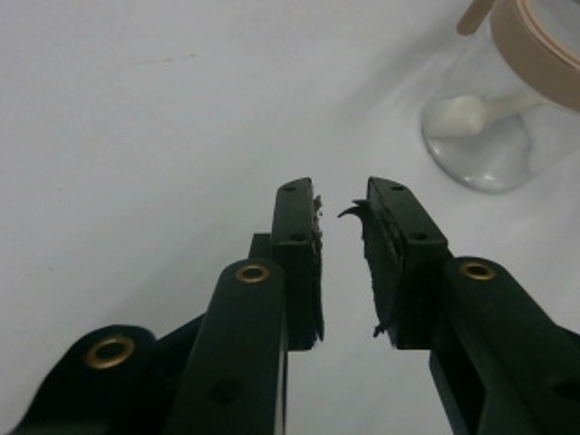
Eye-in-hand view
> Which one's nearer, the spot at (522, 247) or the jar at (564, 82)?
jar at (564, 82)
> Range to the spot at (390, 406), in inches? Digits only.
6.9
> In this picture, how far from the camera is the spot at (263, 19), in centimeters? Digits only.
26.1
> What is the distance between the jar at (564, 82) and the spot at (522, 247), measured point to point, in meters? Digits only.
0.095
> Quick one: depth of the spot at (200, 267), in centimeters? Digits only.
19.1
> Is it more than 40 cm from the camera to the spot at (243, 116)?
No.
